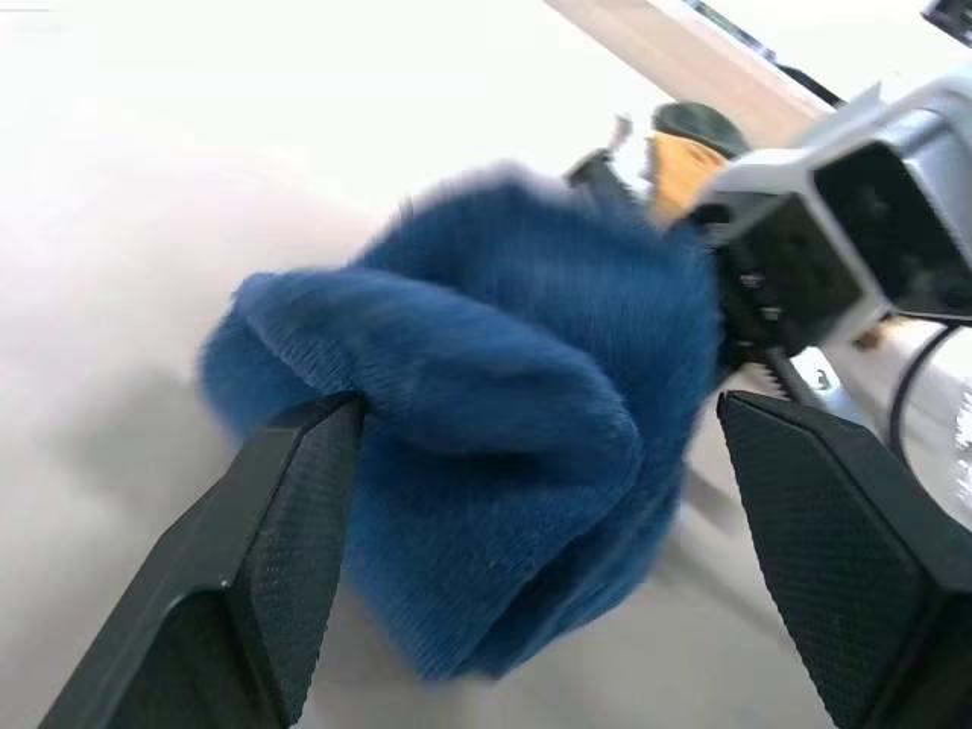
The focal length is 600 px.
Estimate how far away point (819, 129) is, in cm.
17.4
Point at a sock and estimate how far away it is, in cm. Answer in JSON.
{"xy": [486, 442], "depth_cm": 9.9}
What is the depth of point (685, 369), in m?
0.112
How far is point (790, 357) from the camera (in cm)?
15.8
